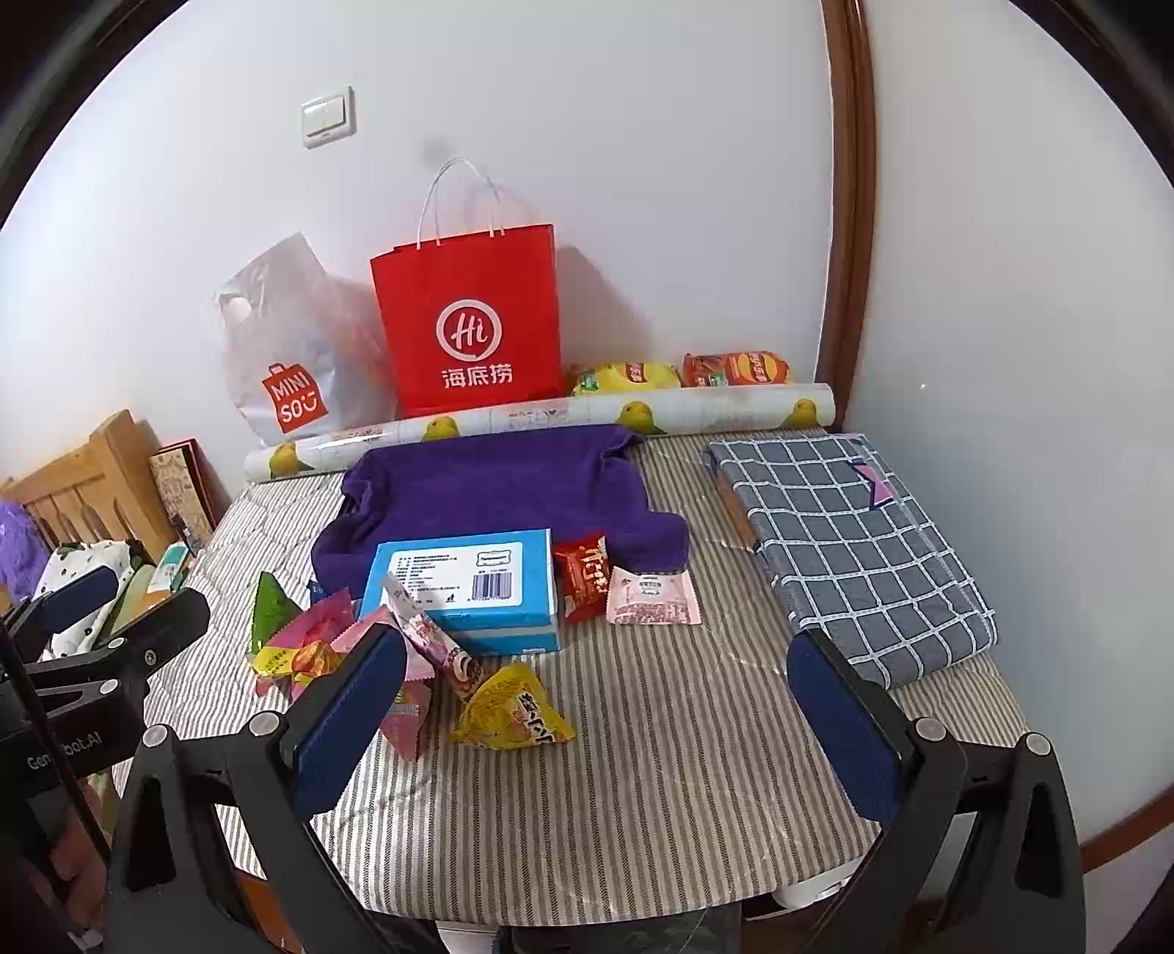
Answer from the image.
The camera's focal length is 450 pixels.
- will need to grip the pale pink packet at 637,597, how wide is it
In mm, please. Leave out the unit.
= 44
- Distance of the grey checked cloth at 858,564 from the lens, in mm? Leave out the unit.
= 374
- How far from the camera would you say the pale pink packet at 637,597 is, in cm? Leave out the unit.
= 36.9
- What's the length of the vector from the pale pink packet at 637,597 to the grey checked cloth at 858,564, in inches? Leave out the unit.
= 8.4
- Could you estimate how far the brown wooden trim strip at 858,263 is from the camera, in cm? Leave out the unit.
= 56.9
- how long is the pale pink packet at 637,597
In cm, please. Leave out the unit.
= 7.6
